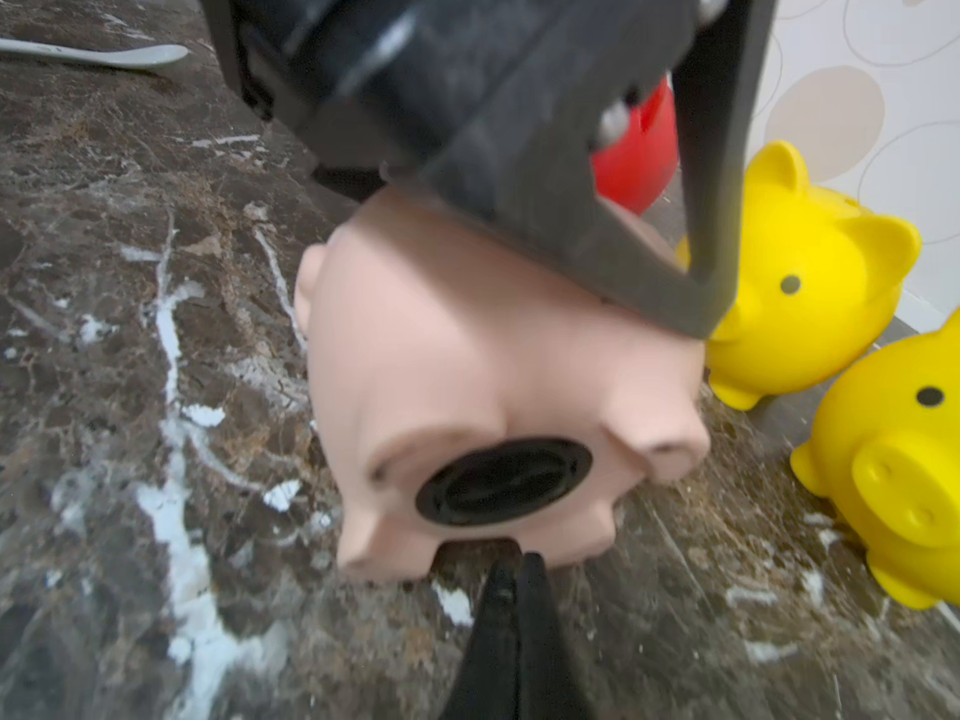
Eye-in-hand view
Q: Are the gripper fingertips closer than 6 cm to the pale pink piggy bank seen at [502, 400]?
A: Yes.
